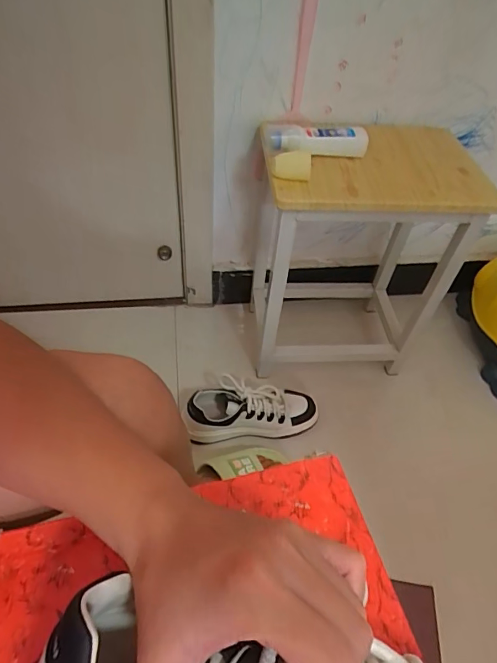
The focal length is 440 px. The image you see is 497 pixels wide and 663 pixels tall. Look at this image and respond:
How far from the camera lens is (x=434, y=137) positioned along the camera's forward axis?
26.56 inches

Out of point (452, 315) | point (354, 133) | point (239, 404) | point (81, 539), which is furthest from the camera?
point (452, 315)

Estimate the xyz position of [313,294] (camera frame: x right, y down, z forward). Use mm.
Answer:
(153, -86, 1020)

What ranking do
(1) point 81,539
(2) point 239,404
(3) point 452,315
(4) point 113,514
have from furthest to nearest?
(3) point 452,315, (2) point 239,404, (1) point 81,539, (4) point 113,514

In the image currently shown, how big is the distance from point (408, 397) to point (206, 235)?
579 mm

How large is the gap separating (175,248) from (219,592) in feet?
2.84

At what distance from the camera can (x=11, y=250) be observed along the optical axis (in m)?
0.96

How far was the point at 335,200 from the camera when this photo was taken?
592mm

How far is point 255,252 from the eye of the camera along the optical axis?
964 mm

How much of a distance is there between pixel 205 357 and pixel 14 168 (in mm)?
576

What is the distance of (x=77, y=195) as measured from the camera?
2.949 feet

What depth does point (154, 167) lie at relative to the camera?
866mm

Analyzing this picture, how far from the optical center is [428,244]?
3.263ft

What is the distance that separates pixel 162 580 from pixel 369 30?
0.70m

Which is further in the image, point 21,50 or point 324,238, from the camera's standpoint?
point 324,238

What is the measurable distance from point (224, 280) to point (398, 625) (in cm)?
81.0

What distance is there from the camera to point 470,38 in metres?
0.67

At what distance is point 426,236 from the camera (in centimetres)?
97.9

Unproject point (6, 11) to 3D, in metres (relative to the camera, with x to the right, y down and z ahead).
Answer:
(-0.354, -0.467, 0.639)

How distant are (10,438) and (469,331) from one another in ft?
3.21

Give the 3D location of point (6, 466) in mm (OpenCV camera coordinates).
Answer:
(-141, 78, 255)

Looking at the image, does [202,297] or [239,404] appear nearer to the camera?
[239,404]

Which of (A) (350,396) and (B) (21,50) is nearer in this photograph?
(B) (21,50)
